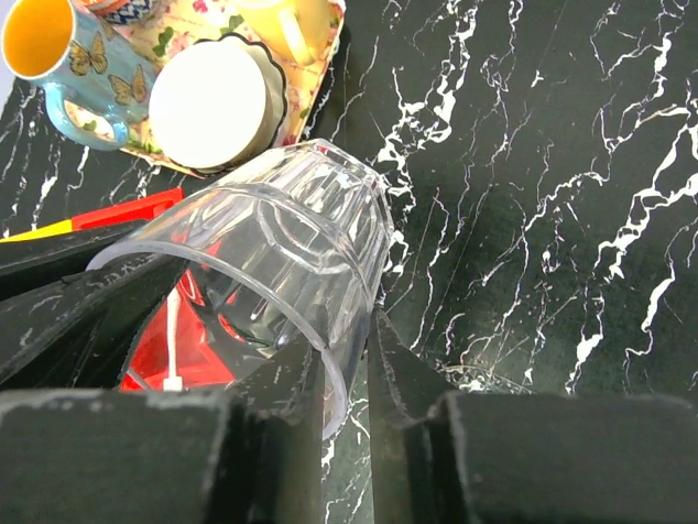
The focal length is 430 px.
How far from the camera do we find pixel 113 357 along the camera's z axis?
4.87 inches

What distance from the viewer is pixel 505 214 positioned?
1.278 ft

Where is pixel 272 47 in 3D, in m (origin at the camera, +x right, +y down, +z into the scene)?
(-0.073, -0.204, 0.411)

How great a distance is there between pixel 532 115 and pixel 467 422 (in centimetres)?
42.0

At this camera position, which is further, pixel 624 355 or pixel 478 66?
pixel 478 66

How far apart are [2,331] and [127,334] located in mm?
40

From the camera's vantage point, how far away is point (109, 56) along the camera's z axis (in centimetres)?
40.8

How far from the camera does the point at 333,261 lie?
12.4 centimetres

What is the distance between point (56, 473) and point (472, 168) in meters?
0.407

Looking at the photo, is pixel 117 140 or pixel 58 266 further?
pixel 117 140

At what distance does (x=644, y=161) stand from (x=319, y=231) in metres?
0.365

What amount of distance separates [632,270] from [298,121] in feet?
1.107

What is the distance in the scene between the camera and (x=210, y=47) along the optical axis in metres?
0.387

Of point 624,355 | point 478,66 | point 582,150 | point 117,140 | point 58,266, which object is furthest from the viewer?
point 117,140

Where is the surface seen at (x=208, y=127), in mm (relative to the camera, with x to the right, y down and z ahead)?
(-124, -120, 383)

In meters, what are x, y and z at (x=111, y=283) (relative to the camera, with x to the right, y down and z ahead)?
(-0.060, 0.005, 0.109)

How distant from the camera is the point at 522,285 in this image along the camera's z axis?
380 millimetres

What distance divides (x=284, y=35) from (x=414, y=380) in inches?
14.99

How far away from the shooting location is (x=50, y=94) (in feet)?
1.278

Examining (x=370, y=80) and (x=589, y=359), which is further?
(x=370, y=80)

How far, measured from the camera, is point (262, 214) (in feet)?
0.389

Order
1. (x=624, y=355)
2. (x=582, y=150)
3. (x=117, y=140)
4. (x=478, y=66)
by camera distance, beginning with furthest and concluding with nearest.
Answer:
(x=117, y=140) > (x=478, y=66) > (x=582, y=150) > (x=624, y=355)

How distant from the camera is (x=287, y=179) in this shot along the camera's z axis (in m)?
0.141
